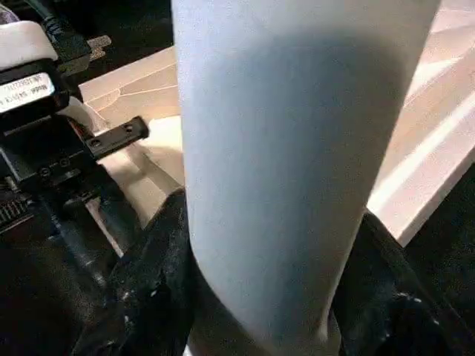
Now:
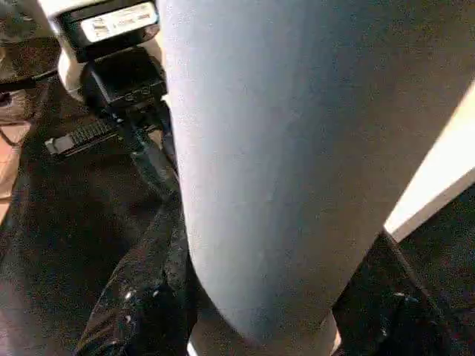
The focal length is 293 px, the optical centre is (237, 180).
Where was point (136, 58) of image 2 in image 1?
[54, 127]
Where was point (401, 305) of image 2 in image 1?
on the gripper
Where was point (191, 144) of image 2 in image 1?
moved
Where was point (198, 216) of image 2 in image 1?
moved
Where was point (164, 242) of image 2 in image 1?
on the gripper
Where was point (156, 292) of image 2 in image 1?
on the gripper
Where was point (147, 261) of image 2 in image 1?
on the gripper
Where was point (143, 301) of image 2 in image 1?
on the gripper
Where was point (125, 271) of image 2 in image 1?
on the gripper
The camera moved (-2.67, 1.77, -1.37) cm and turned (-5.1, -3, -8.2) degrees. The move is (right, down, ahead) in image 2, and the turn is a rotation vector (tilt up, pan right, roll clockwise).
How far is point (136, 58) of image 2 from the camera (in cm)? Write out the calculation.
In image 1: (54, 127)
Lens distortion: small
Without the rotation = (54, 127) rotated by (5.1, 3, 8.2) degrees = (82, 77)
Parallax in x = 82 - 136 = -54 px
Pixels from centre = 82 - 237 = -155 px
Depth = (focal length × move right - pixels from centre × move ahead) / parallax = (293 × (-2.67) - (-155) × (-1.37)) / (-54) = (-782.31 - 212.35) / (-54) = -994.66 / (-54) = 18.4 cm
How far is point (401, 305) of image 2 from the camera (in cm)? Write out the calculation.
In image 1: it moves with the camera, so can't triangulate
Estimated depth ≈ 6.3 cm
